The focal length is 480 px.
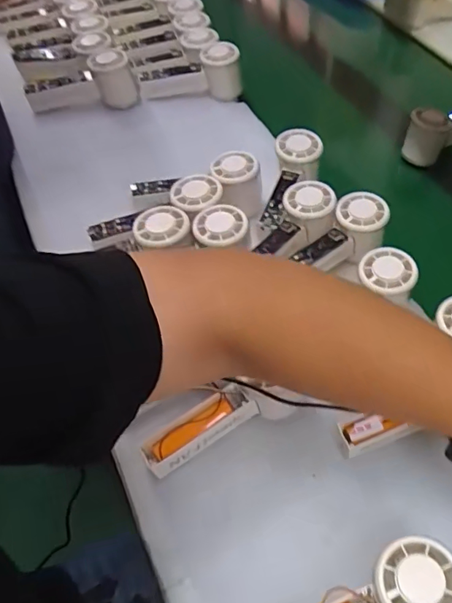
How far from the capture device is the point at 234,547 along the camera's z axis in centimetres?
36.7

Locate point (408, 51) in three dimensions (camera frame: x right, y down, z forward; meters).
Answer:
(0.398, -0.518, 1.044)

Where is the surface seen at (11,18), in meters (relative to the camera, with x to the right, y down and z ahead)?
(-0.337, -0.454, 0.933)

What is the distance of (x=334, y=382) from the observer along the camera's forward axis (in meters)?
0.28

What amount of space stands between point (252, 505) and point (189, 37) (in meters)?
0.72

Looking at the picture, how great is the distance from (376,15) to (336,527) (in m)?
1.09

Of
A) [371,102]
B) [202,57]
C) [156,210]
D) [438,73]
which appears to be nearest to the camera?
[156,210]

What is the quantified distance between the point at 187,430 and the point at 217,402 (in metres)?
0.04

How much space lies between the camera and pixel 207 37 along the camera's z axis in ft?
2.63

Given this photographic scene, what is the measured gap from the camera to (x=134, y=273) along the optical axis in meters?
0.27

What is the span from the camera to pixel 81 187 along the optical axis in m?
0.81

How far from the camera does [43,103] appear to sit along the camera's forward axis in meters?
0.79

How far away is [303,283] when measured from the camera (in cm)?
28.2

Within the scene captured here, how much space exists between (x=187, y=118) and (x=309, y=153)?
0.27 metres

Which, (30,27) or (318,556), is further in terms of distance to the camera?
(30,27)

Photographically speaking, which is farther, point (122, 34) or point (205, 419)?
point (122, 34)

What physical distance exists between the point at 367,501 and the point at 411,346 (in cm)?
17.3

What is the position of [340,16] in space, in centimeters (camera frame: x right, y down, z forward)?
(28.5, -65.9, 120.0)

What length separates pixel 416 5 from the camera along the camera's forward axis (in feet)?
3.12

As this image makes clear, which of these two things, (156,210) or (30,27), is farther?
(30,27)

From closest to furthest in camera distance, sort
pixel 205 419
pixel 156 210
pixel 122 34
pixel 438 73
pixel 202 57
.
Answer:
1. pixel 205 419
2. pixel 156 210
3. pixel 202 57
4. pixel 122 34
5. pixel 438 73

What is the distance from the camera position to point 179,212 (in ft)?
1.77

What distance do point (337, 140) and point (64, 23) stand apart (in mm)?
1072
